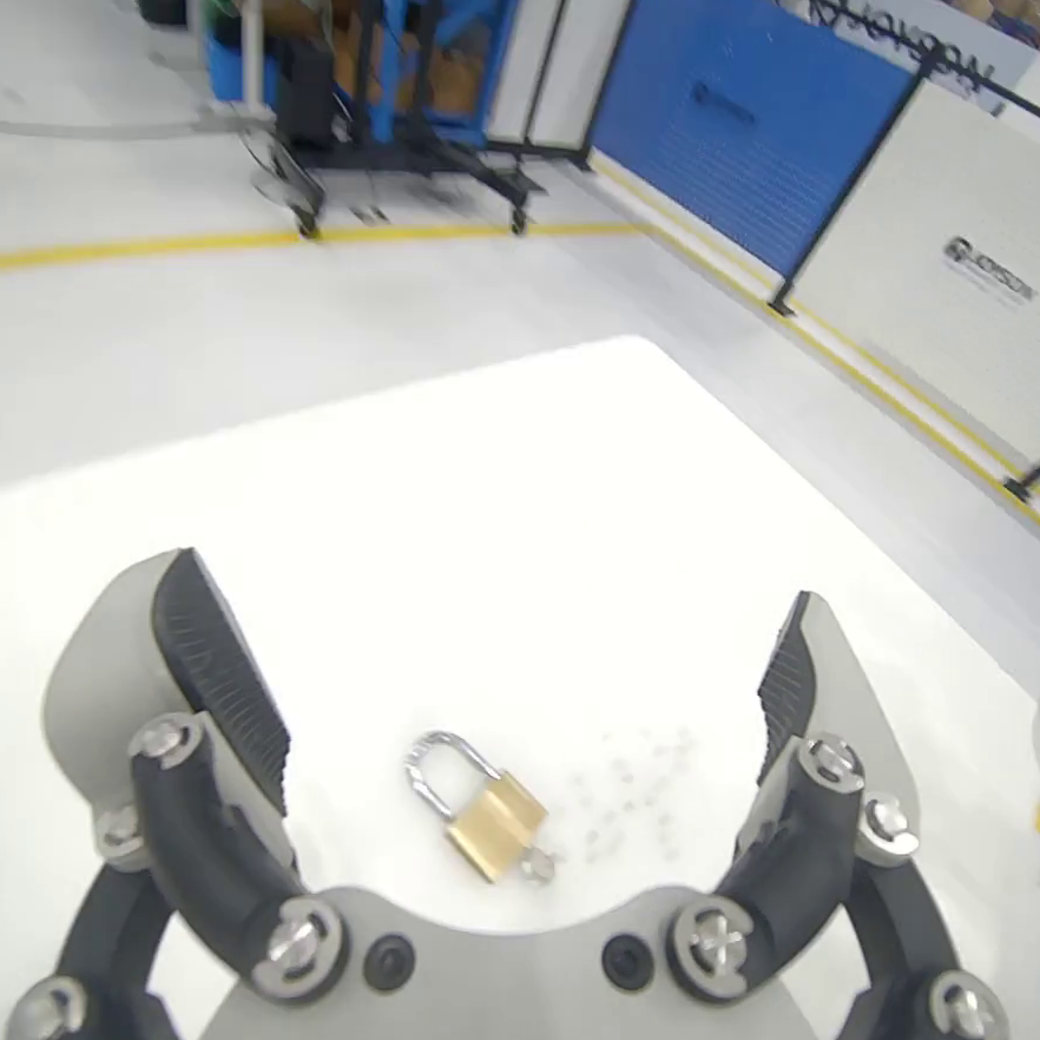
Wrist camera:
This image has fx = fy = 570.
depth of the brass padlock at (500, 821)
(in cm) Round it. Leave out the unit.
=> 29
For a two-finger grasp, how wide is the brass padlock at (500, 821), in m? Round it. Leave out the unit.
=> 0.04
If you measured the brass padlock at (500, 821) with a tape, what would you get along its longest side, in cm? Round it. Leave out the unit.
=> 10
